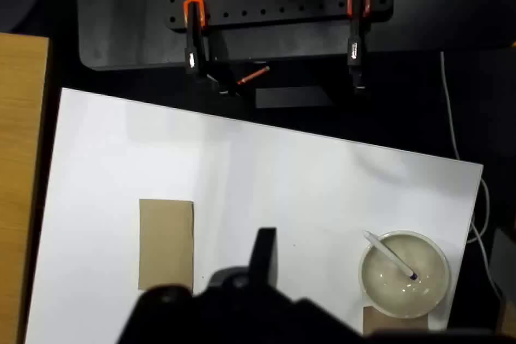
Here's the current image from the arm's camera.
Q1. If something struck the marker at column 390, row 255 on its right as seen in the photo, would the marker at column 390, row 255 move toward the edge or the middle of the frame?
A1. the middle

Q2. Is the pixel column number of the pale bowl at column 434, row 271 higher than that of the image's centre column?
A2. yes

